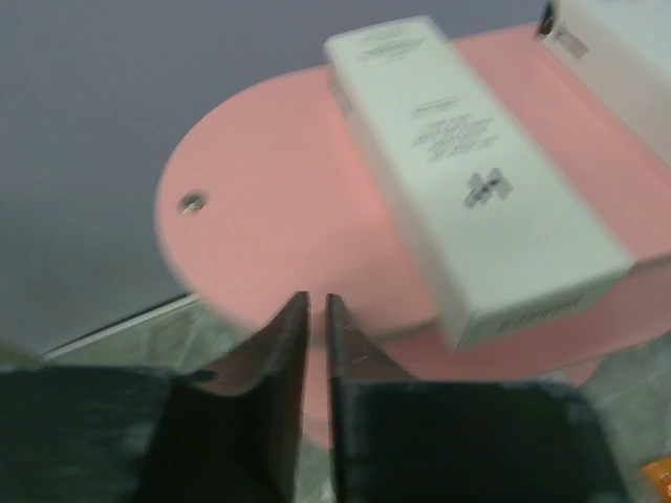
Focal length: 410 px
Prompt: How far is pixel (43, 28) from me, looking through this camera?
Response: Around 275 mm.

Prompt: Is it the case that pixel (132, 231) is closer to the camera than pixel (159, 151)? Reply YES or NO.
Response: NO

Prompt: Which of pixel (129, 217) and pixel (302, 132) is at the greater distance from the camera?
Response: Looks like pixel (129, 217).

